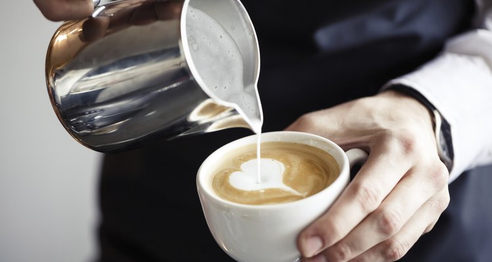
I'd like the real length of the cup rim at (x=272, y=205), please. I make the cup rim at (x=272, y=205) about 3.7 inches.
